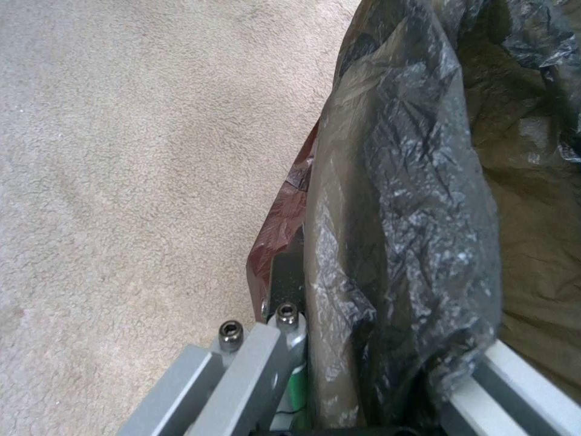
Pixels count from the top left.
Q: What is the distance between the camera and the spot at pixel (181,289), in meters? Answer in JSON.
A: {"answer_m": 0.276}
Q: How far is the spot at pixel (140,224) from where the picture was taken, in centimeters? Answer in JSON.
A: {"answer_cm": 27.9}
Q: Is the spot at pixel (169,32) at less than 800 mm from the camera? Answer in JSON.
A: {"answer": true}
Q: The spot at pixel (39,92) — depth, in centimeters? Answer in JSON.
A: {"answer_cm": 28.0}
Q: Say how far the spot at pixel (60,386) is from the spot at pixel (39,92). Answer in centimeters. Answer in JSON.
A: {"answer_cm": 20.5}
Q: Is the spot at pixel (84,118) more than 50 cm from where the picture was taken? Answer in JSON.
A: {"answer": false}
